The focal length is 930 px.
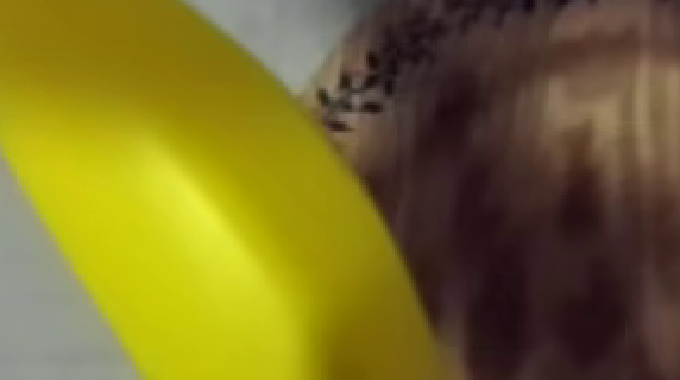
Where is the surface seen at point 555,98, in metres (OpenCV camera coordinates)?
(0.080, -0.035, 0.340)

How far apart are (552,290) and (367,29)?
0.408 feet

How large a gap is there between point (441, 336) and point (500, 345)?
0.079 feet

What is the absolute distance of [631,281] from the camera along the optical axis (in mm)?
334

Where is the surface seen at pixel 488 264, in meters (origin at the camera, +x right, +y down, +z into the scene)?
(0.057, 0.029, 0.354)

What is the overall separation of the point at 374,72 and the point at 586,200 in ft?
0.313

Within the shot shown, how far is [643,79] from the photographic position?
12.86 inches

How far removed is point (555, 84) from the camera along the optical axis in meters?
0.339

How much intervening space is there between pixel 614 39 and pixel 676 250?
0.268ft

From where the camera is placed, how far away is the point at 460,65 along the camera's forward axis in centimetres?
34.9

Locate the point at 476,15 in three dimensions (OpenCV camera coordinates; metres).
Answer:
(0.051, -0.066, 0.343)

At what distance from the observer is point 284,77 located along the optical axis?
1.254 ft

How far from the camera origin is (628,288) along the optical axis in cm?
33.5

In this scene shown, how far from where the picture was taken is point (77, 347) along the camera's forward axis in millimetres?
431

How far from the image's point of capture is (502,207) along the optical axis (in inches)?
13.81

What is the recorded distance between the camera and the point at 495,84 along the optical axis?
34.7 cm

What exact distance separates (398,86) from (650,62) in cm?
9.7

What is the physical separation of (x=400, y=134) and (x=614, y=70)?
0.086m
